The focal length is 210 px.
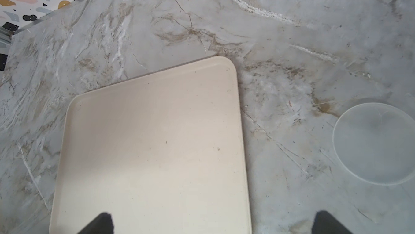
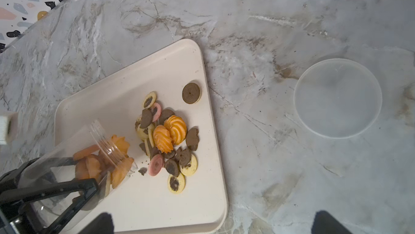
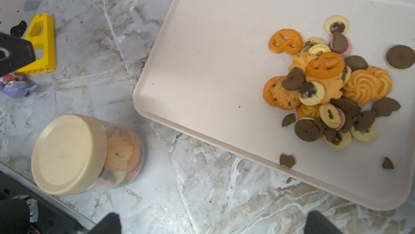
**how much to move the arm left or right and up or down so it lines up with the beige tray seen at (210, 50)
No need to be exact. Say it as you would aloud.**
left: seven millimetres; up: thirteen millimetres

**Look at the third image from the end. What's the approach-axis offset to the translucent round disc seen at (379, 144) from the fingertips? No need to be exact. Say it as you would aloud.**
one hundred twenty-six millimetres

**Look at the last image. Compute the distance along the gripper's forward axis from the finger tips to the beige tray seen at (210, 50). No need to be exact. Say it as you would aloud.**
two hundred seventy-five millimetres

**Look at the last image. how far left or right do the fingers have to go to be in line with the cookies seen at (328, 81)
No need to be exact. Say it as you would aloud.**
right: one hundred thirty-nine millimetres

